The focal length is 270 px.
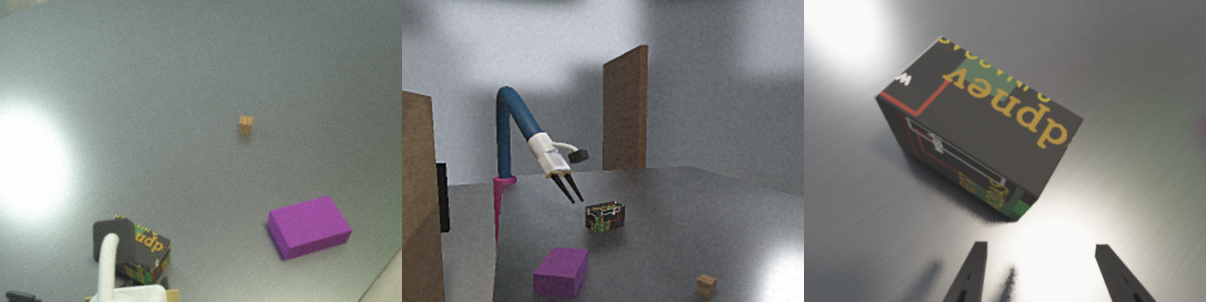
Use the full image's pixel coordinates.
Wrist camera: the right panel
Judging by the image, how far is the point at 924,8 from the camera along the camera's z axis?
0.708ft

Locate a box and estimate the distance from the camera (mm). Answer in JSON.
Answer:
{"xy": [978, 125], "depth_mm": 117}

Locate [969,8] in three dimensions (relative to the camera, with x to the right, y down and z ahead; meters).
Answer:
(-0.030, -0.119, 0.223)

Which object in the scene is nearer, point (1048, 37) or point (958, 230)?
point (958, 230)

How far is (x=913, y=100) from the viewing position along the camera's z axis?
118 millimetres

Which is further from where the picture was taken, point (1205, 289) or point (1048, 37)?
point (1048, 37)

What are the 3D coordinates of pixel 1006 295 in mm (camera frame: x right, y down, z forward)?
(1, 74, 137)

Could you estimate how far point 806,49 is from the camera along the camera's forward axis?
0.184m

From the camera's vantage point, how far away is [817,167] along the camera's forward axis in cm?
15.2

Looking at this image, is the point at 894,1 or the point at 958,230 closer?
the point at 958,230

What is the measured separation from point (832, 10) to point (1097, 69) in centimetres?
20.7

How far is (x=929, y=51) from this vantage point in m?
0.131

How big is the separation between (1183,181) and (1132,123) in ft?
0.171

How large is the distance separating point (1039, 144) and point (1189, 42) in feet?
0.732

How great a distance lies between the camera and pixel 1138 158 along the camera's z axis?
0.598 feet

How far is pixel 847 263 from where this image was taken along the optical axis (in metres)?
0.134

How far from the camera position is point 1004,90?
4.99 inches

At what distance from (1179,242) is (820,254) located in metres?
0.200
